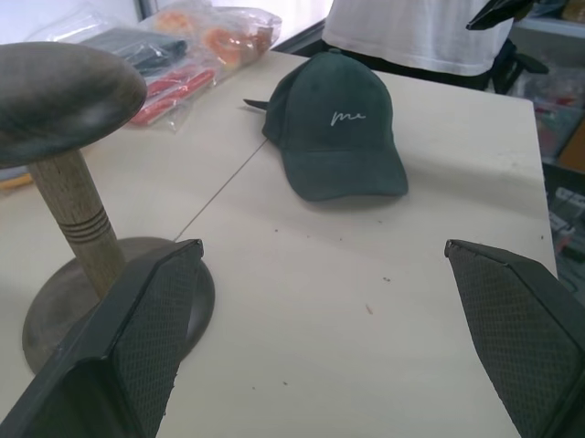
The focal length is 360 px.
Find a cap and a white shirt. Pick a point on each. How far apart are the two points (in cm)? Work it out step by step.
Cap: at (339, 127), depth ≈ 44.8 cm
White shirt: at (421, 36), depth ≈ 75.3 cm
Difference in the image plane ≈ 34.9 cm
Depth difference = 75.3 − 44.8 = 30.5 cm
Distance = √(difference in the image plane² + depth difference²) = √(34.9² + 30.5²) = 46.3 cm
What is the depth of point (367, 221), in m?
0.411
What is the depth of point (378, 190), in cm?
41.9
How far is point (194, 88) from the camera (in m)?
0.570
